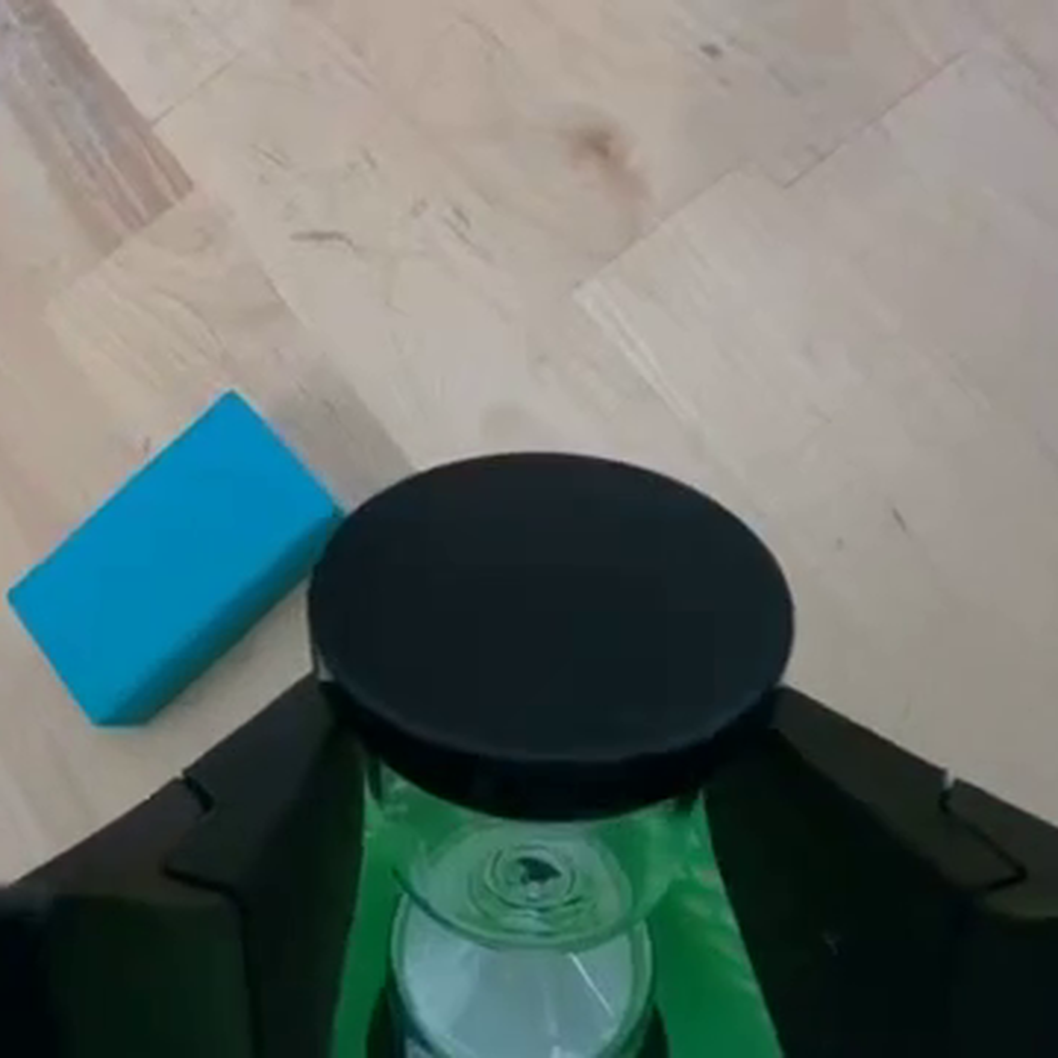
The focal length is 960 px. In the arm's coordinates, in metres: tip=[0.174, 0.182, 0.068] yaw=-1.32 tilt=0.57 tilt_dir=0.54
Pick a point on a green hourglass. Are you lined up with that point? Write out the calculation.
Green hourglass: at (542, 880)
Where the gripper would land: (527, 694)
Offset right in the picture ≈ 0.003 m
Offset up in the picture ≈ -0.017 m
Picture right, in the arm's axes = (cos(yaw), sin(yaw)) = (cos(-1.32), sin(-1.32)) = (0.248, -0.969)
Picture up, in the arm's axes = (-sin(yaw), cos(yaw)) = (0.969, 0.248)
Move = offset right × picture right + offset up × picture up = 0.003 × (0.248, -0.969) + (-0.017) × (0.969, 0.248) = (-0.016, -0.007) m
Target = tip + move = (0.174, 0.182) + (-0.016, -0.007) = (0.158, 0.175) m
Distance to move = √((-0.016)² + (-0.007)²) = 0.017 m
Lined up (within 0.02 m)? 0.017 < 0.02, so yes
